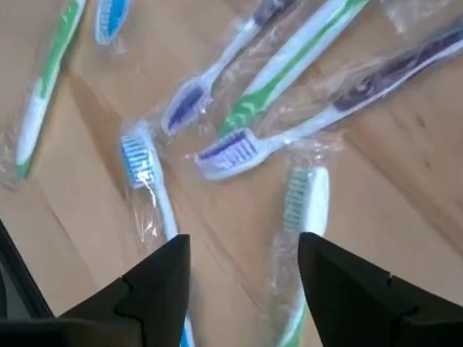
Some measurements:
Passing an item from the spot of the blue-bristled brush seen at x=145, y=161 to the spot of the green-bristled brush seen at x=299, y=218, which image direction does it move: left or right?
Right.
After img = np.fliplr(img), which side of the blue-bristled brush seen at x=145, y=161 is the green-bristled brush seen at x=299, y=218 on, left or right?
Left.
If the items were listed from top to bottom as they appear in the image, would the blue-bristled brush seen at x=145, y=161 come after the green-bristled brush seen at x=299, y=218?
No.
